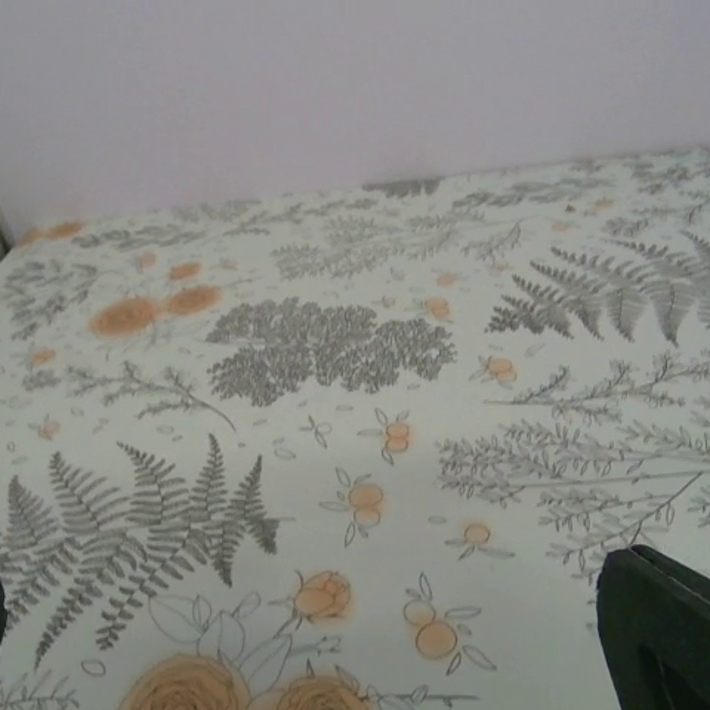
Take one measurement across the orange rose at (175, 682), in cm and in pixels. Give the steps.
Physical size ≈ 3.4 cm
Edge pixels: (136, 682), (244, 682)
Apparent size = 244 − 136 = 108 px
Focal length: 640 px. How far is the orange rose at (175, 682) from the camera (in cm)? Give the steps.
Distance = focal length × physical size ÷ apparent size = 640 × 3.4 ÷ 108 = 20.1 cm
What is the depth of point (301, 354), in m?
0.32
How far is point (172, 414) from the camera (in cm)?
29.8
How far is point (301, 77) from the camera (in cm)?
43.6
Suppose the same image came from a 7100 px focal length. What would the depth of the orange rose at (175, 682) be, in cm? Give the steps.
Distance = focal length × physical size ÷ apparent size = 7100 × 3.4 ÷ 108 = 223.5 cm
